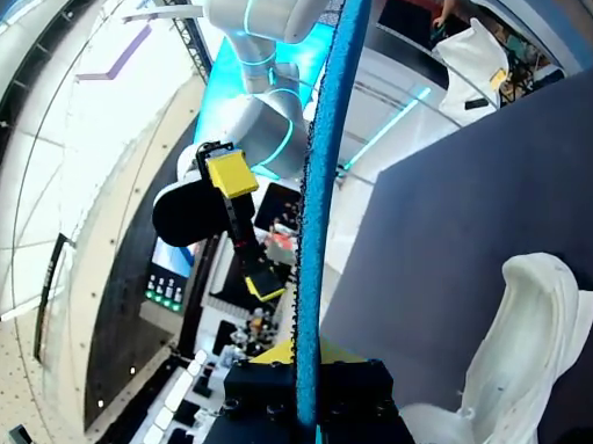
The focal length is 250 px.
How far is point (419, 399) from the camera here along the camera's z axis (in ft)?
0.894

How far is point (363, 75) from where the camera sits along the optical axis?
3.024 meters

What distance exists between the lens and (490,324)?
223mm

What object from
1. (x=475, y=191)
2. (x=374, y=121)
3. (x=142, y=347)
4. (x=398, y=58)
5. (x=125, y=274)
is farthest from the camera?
(x=142, y=347)

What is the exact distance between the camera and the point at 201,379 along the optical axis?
5468mm

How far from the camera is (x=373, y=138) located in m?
4.315

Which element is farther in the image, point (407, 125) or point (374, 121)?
point (374, 121)

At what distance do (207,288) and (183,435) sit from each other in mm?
4074

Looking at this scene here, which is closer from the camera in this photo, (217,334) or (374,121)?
(374,121)

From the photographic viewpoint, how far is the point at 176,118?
5359 millimetres

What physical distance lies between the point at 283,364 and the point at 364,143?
498.9 cm

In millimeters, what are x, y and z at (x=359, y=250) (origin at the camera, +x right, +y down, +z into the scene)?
(230, 105, 879)

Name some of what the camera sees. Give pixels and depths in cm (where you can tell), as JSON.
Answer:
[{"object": "insole", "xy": [318, 191], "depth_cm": 5.9}, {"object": "shoe", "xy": [514, 354]}]

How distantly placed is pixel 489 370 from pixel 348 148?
5166mm

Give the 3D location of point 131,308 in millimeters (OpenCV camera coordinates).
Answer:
(-4799, 2365, 5593)

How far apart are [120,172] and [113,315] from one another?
3.671 metres

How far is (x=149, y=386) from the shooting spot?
471.9 centimetres

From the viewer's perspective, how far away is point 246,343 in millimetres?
6268
